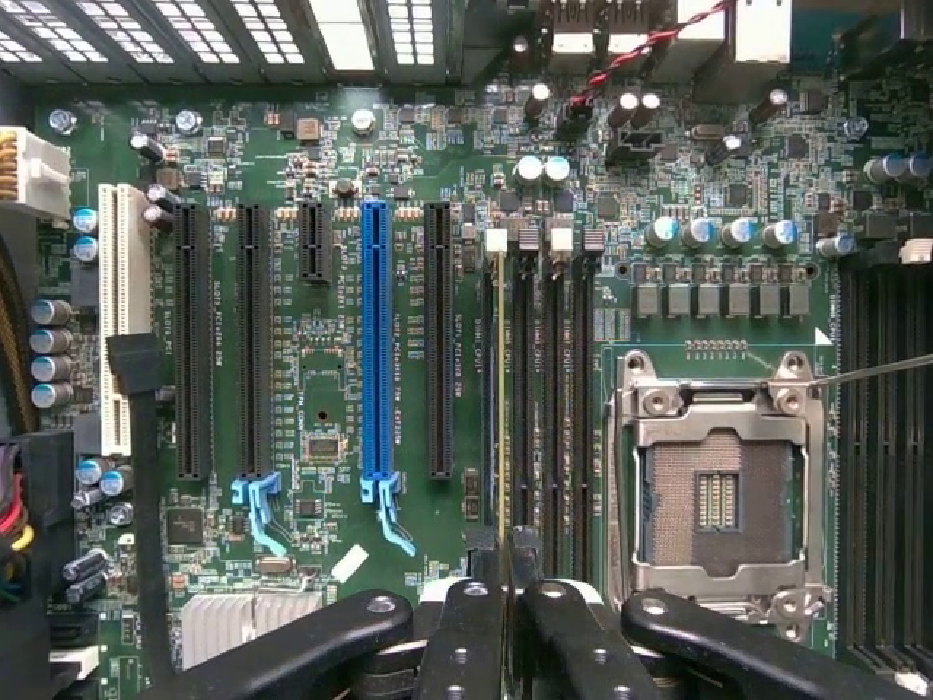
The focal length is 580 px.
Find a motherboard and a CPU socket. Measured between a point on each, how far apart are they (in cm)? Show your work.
Motherboard: at (445, 314), depth ≈ 19.3 cm
CPU socket: at (717, 481), depth ≈ 19.7 cm
Offset in the image plane ≈ 11.0 cm
Depth offset = 19.7 - 19.3 = 0.4 cm
Total distance = sqrt(offset in the image plane^2 + depth offset^2) = sqrt(11.0^2 + 0.4^2) = 11.0 cm
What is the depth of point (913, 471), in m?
0.200
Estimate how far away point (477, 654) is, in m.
0.085
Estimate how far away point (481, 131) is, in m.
0.196
